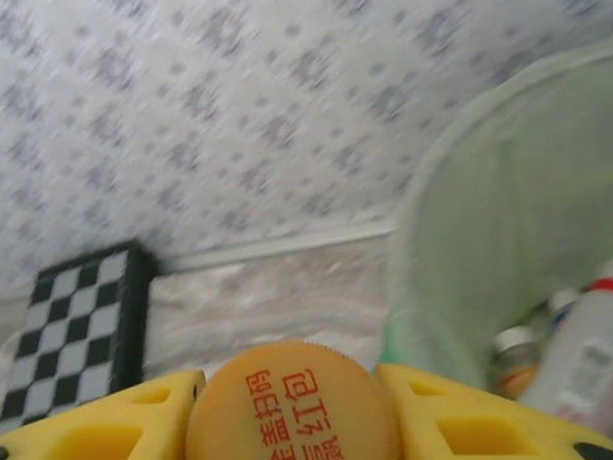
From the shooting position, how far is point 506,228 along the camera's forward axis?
370 mm

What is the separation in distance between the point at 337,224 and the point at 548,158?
13.50 inches

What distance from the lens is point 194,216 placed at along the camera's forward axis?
65.1 cm

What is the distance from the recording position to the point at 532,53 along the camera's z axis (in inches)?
17.40

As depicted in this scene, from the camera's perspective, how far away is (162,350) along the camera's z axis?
0.630m

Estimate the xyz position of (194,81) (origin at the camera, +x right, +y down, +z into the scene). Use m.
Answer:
(-0.107, -0.142, 0.468)

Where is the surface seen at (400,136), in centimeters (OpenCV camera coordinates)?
(9.8, -9.9, 52.9)

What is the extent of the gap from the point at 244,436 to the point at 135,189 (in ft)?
1.895

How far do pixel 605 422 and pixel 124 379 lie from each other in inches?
18.90

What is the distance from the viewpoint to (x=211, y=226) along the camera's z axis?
0.670 meters

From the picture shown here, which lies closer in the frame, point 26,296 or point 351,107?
point 351,107

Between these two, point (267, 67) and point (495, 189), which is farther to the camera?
point (267, 67)

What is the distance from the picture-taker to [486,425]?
7.3 centimetres

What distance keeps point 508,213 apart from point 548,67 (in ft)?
0.351

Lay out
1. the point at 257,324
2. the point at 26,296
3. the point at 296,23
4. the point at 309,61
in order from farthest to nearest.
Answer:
the point at 26,296 → the point at 257,324 → the point at 309,61 → the point at 296,23

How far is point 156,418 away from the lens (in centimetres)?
7.2

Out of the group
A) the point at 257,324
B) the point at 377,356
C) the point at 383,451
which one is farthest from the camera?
the point at 257,324

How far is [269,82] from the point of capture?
1.541 ft

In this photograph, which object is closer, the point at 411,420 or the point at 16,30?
the point at 411,420

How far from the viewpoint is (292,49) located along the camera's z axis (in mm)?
439

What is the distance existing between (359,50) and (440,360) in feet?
0.989

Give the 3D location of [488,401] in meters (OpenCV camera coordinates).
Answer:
(0.027, 0.026, 0.077)

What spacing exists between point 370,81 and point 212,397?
434mm
